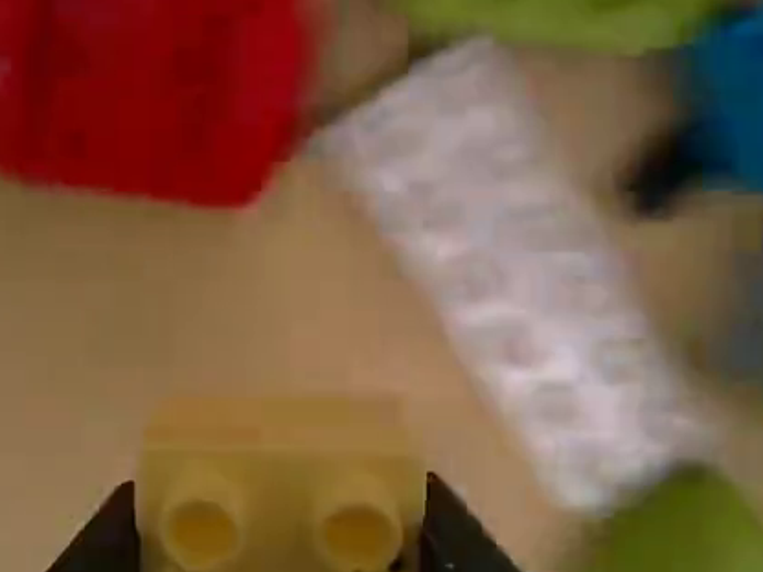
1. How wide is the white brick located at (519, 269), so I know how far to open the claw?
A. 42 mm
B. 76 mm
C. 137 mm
A
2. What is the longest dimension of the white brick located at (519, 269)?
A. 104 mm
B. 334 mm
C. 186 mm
A
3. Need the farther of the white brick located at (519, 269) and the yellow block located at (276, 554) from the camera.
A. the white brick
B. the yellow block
A
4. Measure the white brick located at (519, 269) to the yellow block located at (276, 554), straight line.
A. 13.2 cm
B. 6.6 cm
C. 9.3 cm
C
